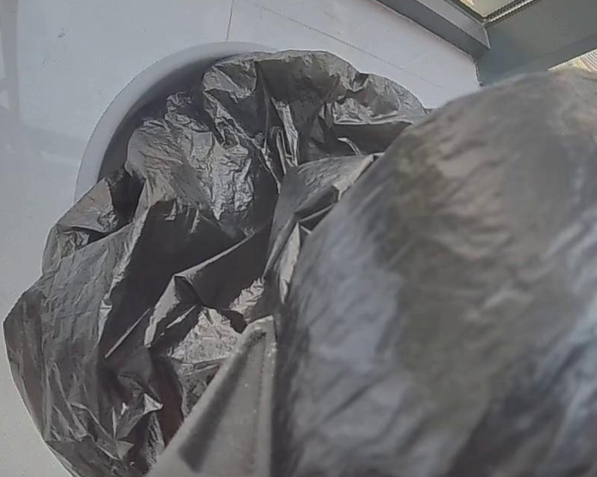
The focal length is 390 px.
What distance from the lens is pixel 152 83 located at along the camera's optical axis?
0.640 feet

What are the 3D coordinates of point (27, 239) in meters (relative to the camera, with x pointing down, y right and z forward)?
(0.015, -0.275, 0.356)

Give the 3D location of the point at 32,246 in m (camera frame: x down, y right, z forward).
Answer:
(0.022, -0.270, 0.359)

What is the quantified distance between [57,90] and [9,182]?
0.116 metres

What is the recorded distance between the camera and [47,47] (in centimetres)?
35.7

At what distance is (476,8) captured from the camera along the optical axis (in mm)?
788

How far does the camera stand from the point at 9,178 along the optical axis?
344 mm

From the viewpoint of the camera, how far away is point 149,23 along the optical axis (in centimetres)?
42.7

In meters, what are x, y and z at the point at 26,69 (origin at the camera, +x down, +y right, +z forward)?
(-0.170, -0.304, 0.346)

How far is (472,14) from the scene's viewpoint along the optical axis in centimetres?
79.7

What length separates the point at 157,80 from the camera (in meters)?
0.197

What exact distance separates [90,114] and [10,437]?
35.9 centimetres

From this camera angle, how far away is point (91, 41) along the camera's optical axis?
1.267 ft

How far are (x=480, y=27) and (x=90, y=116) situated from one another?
89.0 centimetres

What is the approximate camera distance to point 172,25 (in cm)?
44.4

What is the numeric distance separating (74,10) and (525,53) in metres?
0.894
